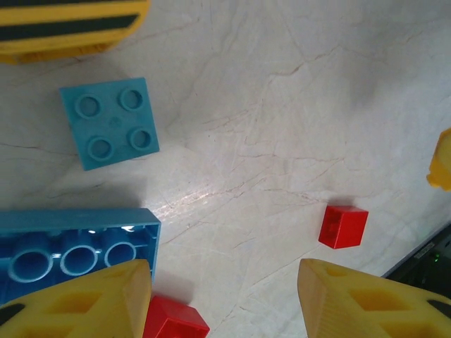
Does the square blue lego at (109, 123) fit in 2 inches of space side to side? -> Yes.
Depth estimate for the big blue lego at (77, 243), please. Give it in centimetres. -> The camera is 10.8 centimetres from the big blue lego at (77, 243).
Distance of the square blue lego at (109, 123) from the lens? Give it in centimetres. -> Looks like 10.7 centimetres.
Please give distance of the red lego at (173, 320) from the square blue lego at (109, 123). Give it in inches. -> roughly 4.0 inches
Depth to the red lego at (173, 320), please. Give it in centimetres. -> Roughly 13.9 centimetres from the viewpoint.
